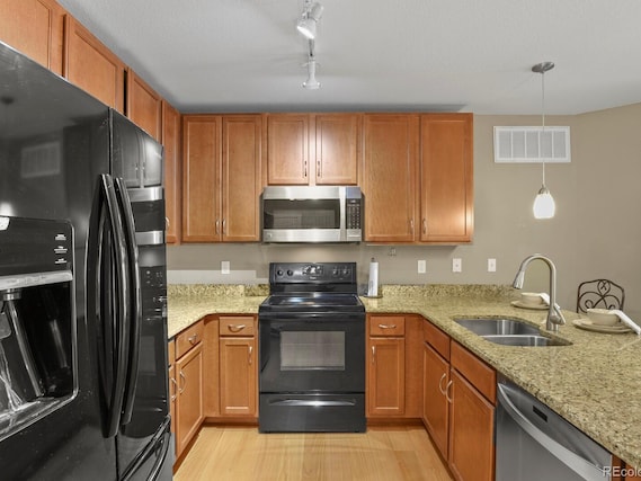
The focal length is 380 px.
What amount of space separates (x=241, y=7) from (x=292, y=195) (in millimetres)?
1410

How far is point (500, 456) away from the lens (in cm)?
156

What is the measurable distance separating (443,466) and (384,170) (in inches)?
81.8

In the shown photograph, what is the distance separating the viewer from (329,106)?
121 inches

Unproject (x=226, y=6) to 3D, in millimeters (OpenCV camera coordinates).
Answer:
(-437, -1094, 1772)

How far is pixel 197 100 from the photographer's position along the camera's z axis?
296 centimetres

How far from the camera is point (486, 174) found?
340 cm

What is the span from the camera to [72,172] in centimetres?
87

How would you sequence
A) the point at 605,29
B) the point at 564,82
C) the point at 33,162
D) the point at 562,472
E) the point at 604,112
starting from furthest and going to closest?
the point at 604,112
the point at 564,82
the point at 605,29
the point at 562,472
the point at 33,162

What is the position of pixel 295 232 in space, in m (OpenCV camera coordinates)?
(-0.20, -0.06, 2.98)

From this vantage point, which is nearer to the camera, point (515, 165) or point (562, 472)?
point (562, 472)

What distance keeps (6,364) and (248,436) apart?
7.37 feet

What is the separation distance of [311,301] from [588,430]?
82.2 inches

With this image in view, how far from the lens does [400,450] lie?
2.51 m

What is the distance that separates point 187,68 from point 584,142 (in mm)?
3281

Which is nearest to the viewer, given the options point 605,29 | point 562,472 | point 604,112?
point 562,472

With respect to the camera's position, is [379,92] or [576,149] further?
[576,149]

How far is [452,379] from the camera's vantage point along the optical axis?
6.95 feet

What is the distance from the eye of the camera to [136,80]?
7.51ft

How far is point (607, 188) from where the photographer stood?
3.30 m

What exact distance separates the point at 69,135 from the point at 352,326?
2.18 metres

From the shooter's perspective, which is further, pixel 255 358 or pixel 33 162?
pixel 255 358

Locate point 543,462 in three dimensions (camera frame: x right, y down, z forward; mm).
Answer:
(722, 719, 1244)
